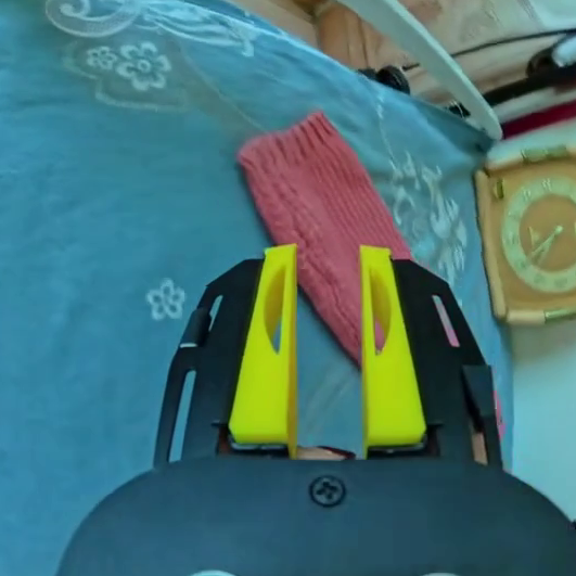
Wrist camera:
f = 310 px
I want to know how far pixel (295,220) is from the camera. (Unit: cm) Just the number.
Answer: 29.3
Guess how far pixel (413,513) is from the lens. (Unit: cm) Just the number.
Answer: 4.5
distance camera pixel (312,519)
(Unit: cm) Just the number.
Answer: 4.7
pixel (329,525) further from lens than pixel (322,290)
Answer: no
